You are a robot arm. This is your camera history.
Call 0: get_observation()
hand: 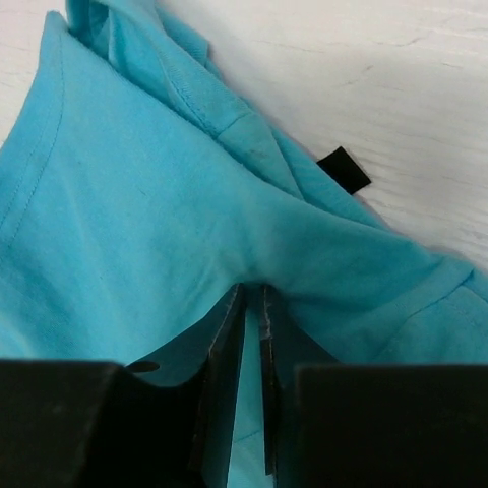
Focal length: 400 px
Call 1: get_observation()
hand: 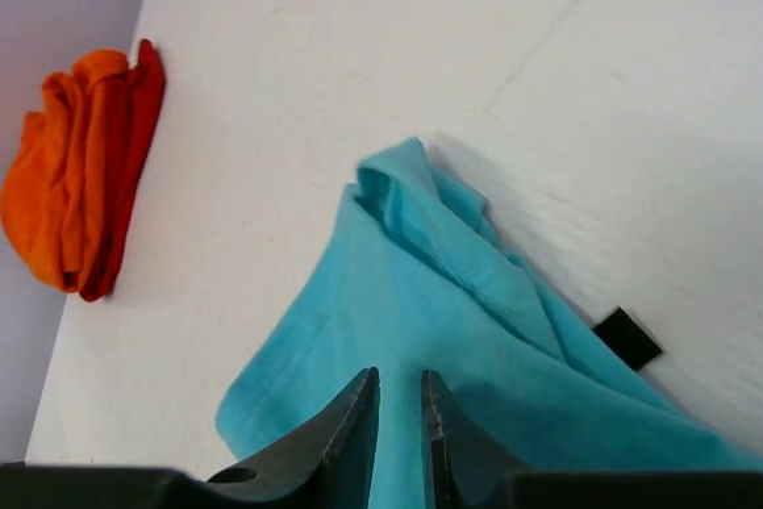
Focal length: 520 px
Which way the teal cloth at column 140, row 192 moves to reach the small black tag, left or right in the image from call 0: right.
